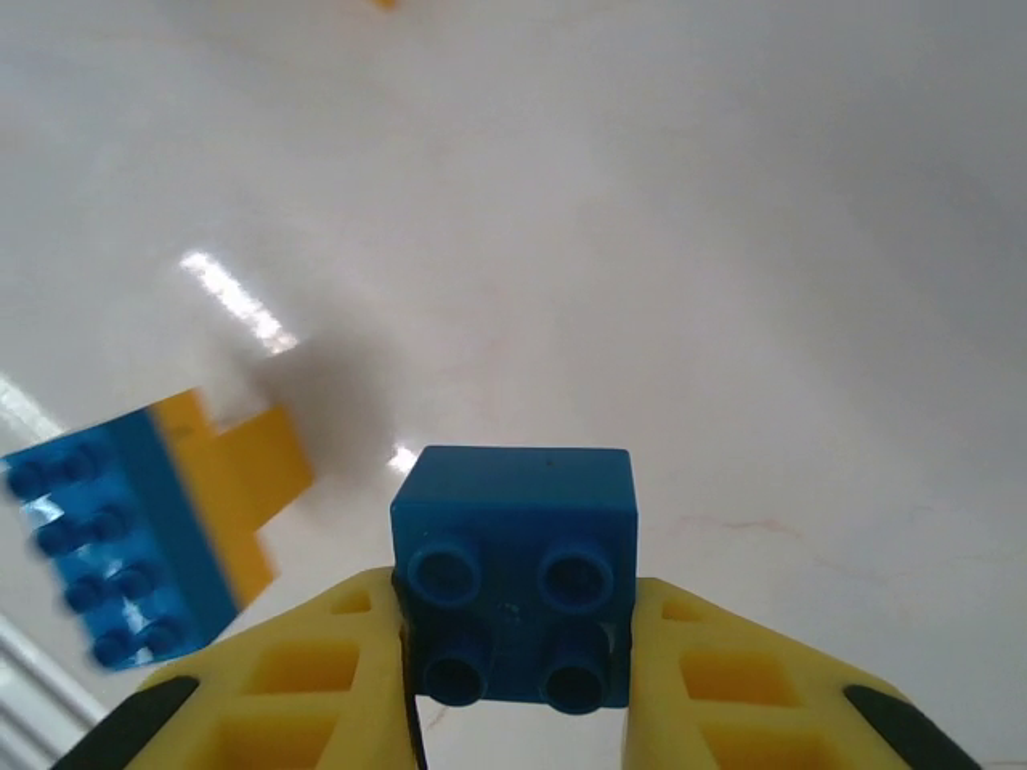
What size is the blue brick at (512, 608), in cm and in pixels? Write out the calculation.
Physical size ≈ 3.5 cm
Opposite edges: (511, 702), (515, 449)
Size in pixels = sqrt((515 - 511)^2 + (702 - 449)^2) = 253 px
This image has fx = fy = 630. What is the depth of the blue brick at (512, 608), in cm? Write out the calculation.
Distance from the camera = focal length * physical size / size in pixels = 630 * 3.5 / 253 = 8.7 cm
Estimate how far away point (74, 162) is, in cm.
21.6
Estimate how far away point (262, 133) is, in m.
0.203
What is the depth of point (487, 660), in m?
0.084
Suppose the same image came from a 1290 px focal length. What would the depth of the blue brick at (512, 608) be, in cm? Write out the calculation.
Distance from the camera = focal length * physical size / size in pixels = 1290 * 3.5 / 253 = 17.8 cm
